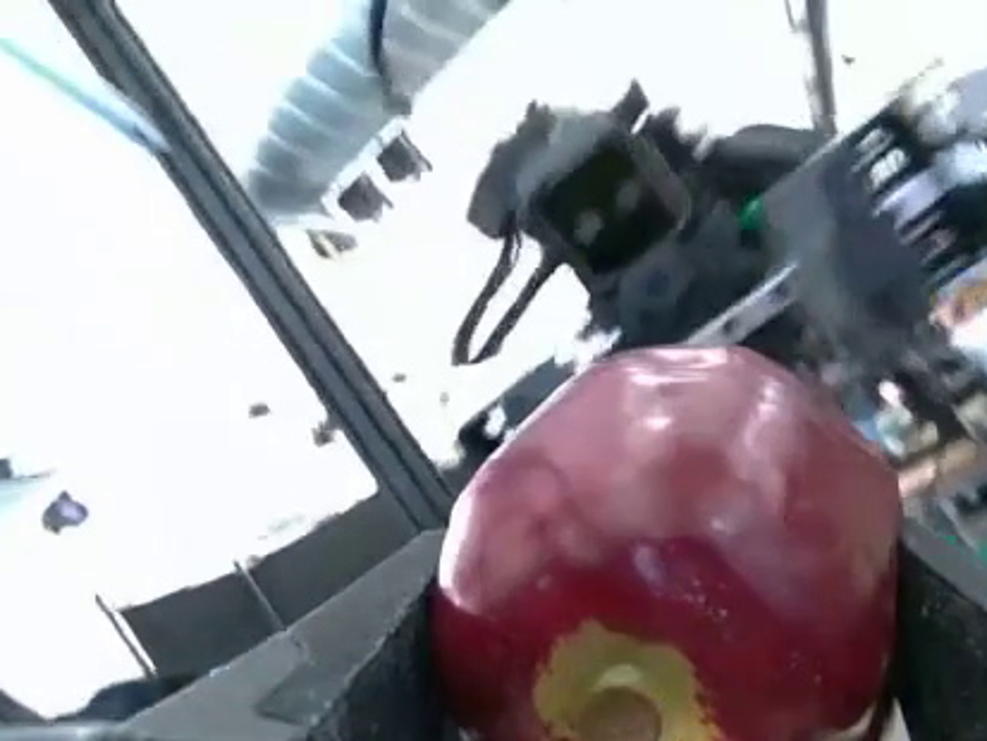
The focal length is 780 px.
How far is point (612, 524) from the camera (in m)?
0.088
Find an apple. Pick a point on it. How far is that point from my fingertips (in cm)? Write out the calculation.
Where the fingertips would meet: at (645, 558), depth ≈ 10.9 cm
Apple: at (660, 601), depth ≈ 8.5 cm
Ahead = object depth - fingertip depth = 8.5 - 10.9 = -2.4 cm
Right of the fingertips ≈ -0.1 cm
Down from the fingertips ≈ 0.1 cm
Total distance = sqrt(ahead^2 + right^2 + down^2) = sqrt((-2.4)^2 + (-0.1)^2 + 0.1^2) = 2.4 cm
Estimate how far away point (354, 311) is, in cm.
374.6
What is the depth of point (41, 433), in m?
2.931
